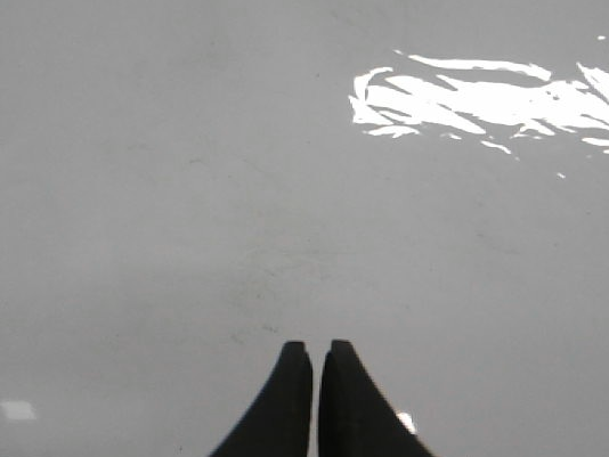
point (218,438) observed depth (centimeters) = 19.3
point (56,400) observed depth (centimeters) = 19.2
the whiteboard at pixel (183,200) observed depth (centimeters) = 20.8
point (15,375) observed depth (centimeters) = 19.5
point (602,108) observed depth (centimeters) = 21.4
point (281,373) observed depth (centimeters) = 9.7
